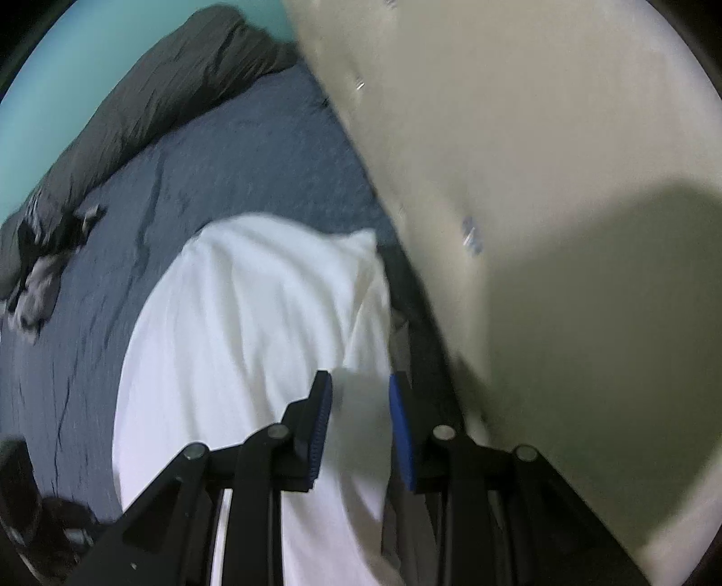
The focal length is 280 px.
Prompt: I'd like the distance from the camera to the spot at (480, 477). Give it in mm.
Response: 65 millimeters

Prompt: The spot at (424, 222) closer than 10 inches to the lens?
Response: yep

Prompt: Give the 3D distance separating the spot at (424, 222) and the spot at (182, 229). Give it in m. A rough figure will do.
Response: 0.44 meters

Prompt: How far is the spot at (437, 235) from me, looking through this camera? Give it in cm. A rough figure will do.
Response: 19 centimeters

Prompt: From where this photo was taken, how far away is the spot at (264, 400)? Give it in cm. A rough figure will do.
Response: 15 centimeters

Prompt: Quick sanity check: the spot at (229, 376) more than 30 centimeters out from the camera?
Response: nope

